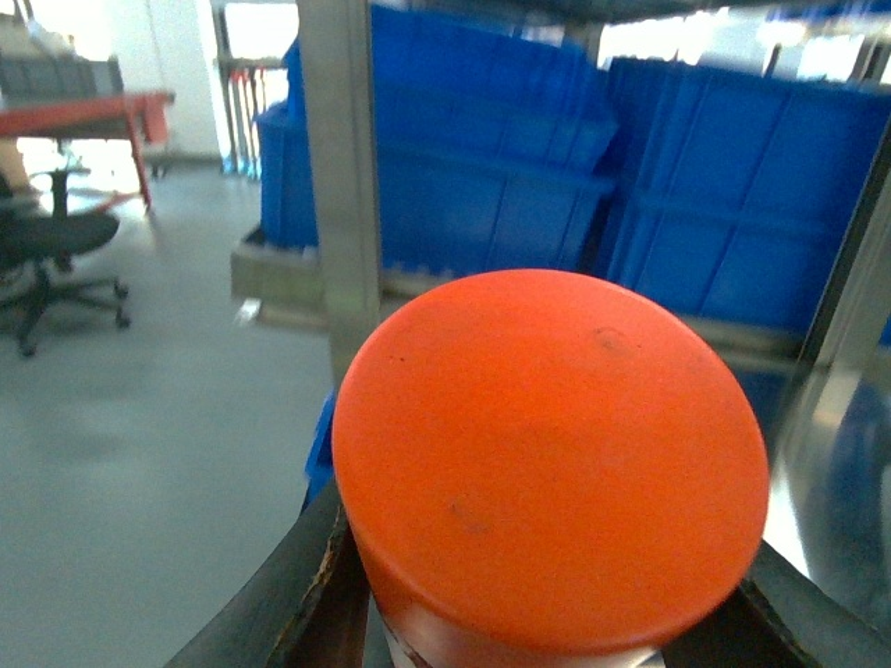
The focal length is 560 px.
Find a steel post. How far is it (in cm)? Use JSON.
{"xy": [341, 167], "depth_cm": 59.8}
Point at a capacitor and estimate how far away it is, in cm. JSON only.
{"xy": [549, 444], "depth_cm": 6.2}
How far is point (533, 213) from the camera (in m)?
0.766
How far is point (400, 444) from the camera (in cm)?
6.2
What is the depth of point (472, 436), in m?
0.062
